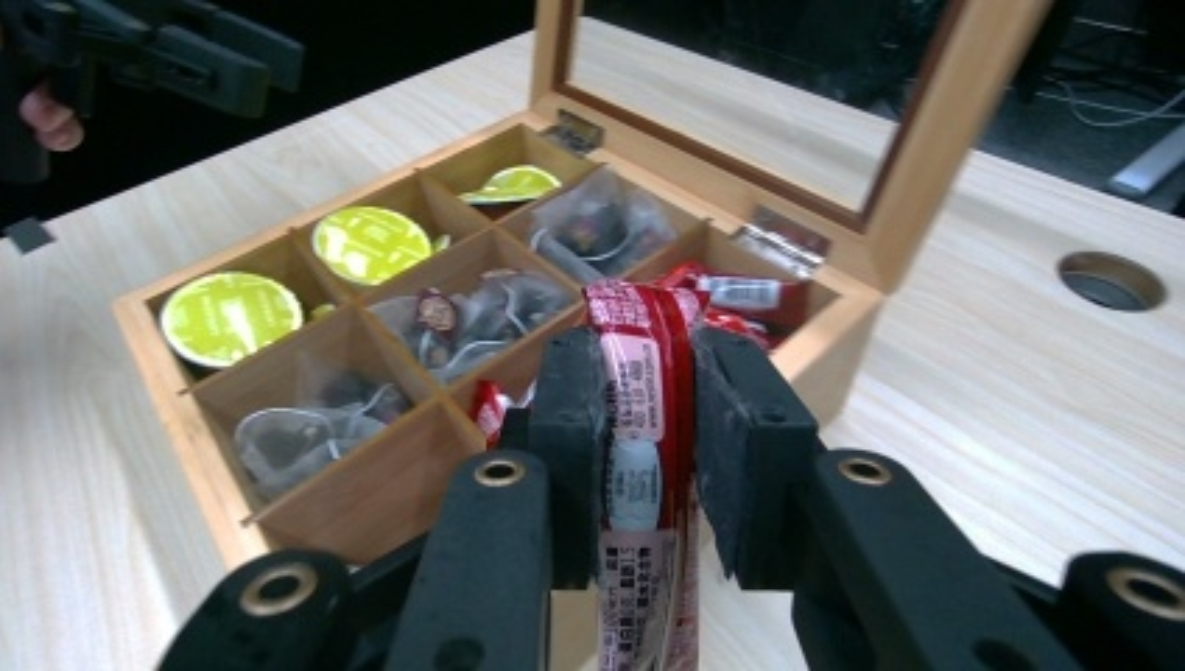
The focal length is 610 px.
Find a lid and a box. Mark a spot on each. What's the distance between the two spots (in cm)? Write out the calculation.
Lid: pixel (233, 311), depth: about 26.2 cm
Box: pixel (758, 216), depth: about 26.2 cm
Difference in the image plane: about 23.1 cm
Depth difference = 26.2 - 26.2 = 0.0 cm
Straight-line distance = sqrt(difference in the image plane^2 + depth difference^2) = sqrt(23.1^2 + 0.0^2) = 23.1 cm
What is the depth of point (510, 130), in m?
0.340
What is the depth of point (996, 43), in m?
0.183
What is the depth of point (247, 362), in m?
0.230
